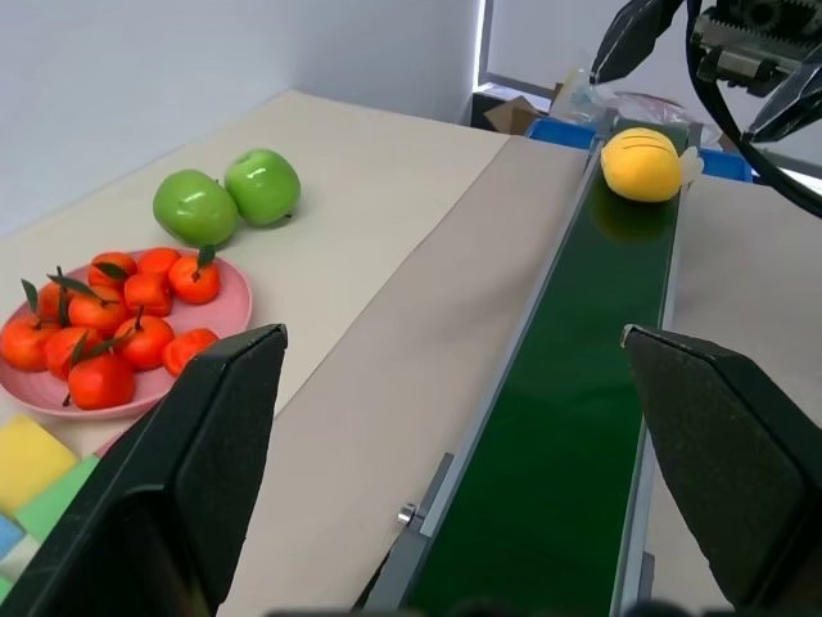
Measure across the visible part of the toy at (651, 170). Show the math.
Physical size: about 6.8 cm
Opposite edges: (651, 129), (651, 202)
Size in pixels = 202 - 129 = 73 px
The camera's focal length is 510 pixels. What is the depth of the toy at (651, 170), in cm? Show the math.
Depth = focal length * physical size / size in pixels = 510 * 6.8 / 73 = 47.5 cm
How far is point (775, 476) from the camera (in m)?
0.063
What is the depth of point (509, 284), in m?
0.462
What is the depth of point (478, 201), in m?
0.571
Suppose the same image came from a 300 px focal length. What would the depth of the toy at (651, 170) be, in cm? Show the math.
Depth = focal length * physical size / size in pixels = 300 * 6.8 / 73 = 27.9 cm
